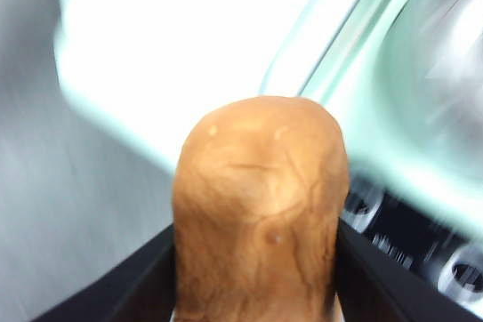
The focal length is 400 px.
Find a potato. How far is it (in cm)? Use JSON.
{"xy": [261, 221], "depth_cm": 9.3}
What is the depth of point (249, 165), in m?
0.094
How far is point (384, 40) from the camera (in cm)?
26.9
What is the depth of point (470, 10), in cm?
20.1
